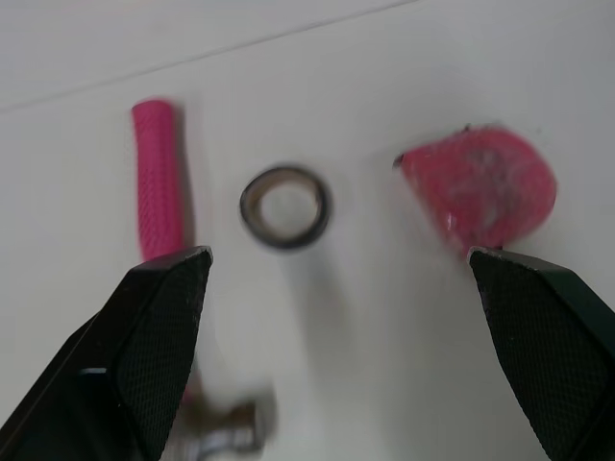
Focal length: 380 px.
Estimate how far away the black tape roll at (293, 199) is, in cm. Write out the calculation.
True size: about 4.4 cm
Endpoints: (256, 237), (317, 176)
Size in the image = sqrt((317 - 256)^2 + (237 - 176)^2) = 86 px
Distance from the camera = focal length * true size / size in the image = 380 * 4.4 / 86 = 19.4 cm
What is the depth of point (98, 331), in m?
0.060
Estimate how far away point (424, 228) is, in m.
0.180
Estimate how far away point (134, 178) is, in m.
0.202
